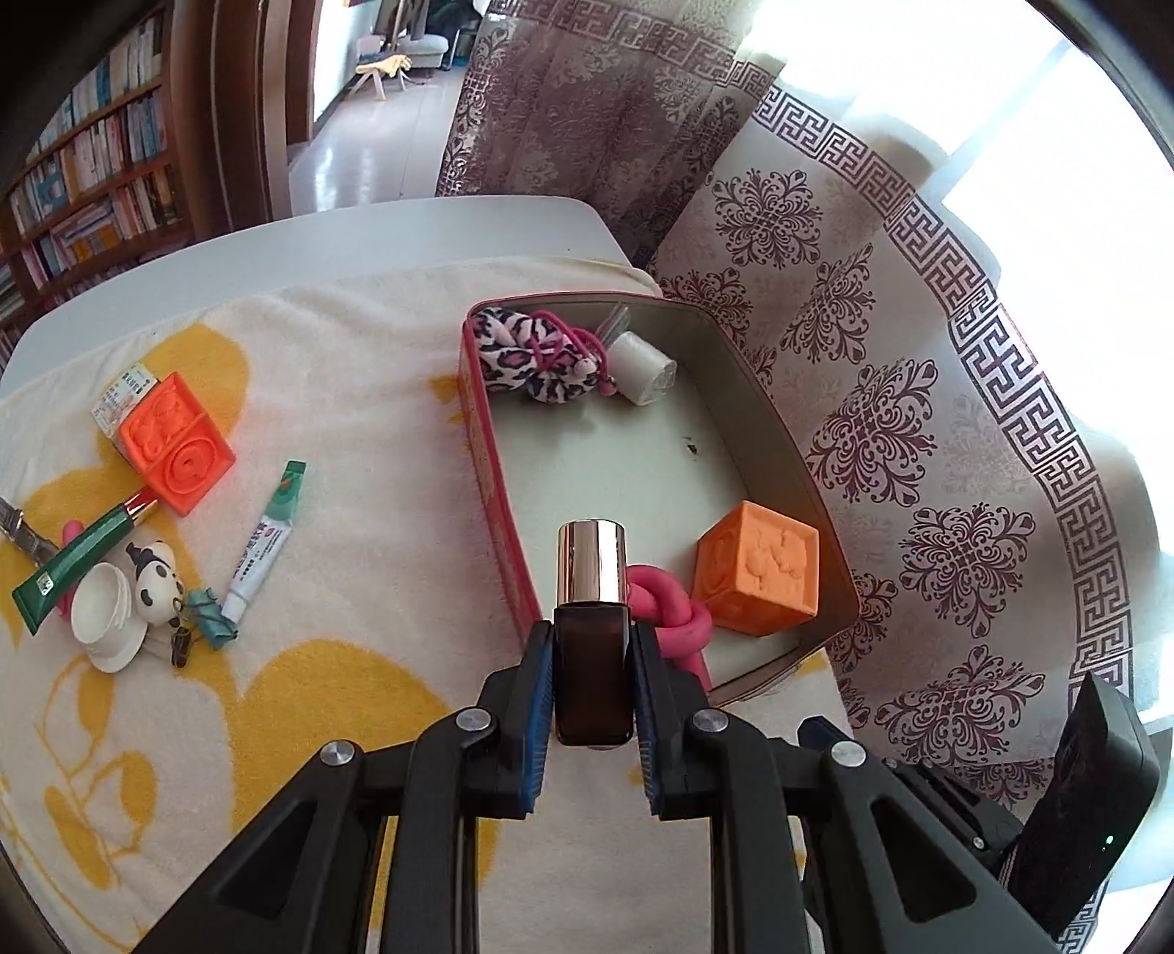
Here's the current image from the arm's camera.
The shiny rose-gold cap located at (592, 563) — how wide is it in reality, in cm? 1.9 centimetres.
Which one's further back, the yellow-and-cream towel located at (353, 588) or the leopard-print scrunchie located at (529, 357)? The leopard-print scrunchie.
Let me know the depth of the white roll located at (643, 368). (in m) 0.279 metres.
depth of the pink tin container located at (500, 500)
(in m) 0.196 metres.
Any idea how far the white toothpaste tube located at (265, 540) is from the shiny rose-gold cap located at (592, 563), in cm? 19.0 centimetres.
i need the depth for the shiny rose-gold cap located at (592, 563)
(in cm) 12.4 centimetres.
